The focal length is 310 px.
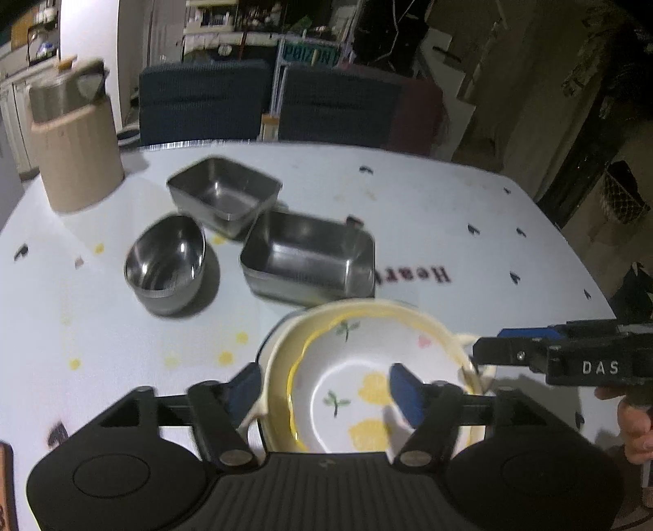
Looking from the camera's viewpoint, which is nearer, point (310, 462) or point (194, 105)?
point (310, 462)

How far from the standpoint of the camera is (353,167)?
547mm

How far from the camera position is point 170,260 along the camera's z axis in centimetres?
32.0

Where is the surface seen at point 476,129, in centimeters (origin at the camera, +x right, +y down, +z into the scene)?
(144.4, -163.1, 238.1)

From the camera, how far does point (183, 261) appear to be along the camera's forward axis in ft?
1.067

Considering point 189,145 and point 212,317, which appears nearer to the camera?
point 212,317

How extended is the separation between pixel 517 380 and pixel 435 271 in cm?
19.0

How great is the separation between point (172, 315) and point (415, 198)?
0.447m

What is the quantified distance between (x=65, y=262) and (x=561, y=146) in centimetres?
319.2

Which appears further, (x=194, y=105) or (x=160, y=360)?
(x=194, y=105)

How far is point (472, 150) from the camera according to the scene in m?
2.565

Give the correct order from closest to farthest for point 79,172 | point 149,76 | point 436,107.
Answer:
1. point 79,172
2. point 149,76
3. point 436,107

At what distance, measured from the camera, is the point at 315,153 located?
0.555m

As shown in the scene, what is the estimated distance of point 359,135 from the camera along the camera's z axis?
950 millimetres

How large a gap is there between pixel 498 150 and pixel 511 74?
0.898 metres

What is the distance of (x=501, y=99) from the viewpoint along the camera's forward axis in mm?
2065

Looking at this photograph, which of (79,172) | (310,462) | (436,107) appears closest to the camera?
(310,462)

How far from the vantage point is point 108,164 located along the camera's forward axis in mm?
361

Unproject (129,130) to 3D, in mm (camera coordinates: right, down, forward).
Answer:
(-1308, -1110, 1486)

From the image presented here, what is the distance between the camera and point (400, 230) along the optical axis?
1.487 ft

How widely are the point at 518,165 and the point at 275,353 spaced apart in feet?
10.688

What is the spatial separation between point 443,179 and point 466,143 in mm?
2537

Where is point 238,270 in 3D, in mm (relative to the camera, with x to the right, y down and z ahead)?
(-102, -32, 344)
